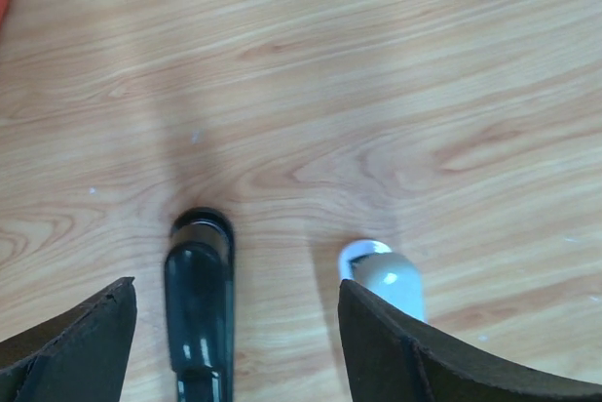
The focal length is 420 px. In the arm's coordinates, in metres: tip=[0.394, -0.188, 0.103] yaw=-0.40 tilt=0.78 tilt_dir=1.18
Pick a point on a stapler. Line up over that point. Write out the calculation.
Stapler: pixel (390, 277)
Where the gripper would land: (237, 251)
Error right in the picture ≈ 0.070 m
Error up in the picture ≈ -0.005 m
Picture right, in the arm's axes = (cos(yaw), sin(yaw)) = (cos(-0.40), sin(-0.40)) = (0.921, -0.389)
Picture up, in the arm's axes = (-sin(yaw), cos(yaw)) = (0.389, 0.921)
Move = error right × picture right + error up × picture up = 0.070 × (0.921, -0.389) + (-0.005) × (0.389, 0.921) = (0.063, -0.032) m
New position = tip + move = (0.394, -0.188) + (0.063, -0.032) = (0.457, -0.220) m
Distance to move = √(0.063² + (-0.032)²) = 0.071 m
Already lined up (within 0.02 m)? 0.071 ≥ 0.02, so no
